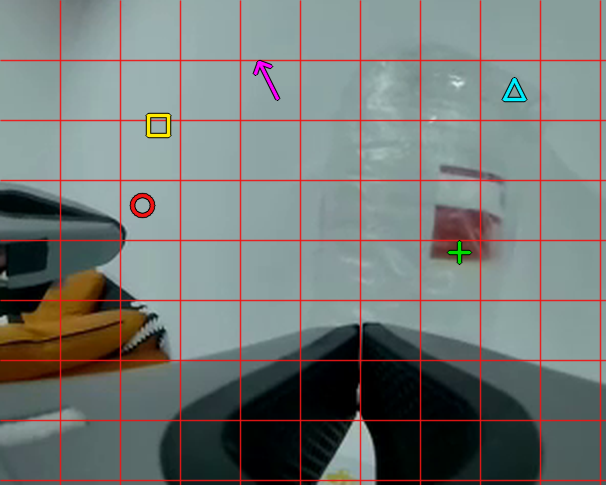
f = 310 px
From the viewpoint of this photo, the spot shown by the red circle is 46.1 in away.
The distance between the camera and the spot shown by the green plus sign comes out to 12.7 in.
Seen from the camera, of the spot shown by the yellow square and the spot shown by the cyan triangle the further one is the spot shown by the yellow square.
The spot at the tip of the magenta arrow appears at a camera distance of 33.4 in.
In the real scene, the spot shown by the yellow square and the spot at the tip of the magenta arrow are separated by 20.5 in, point to point.
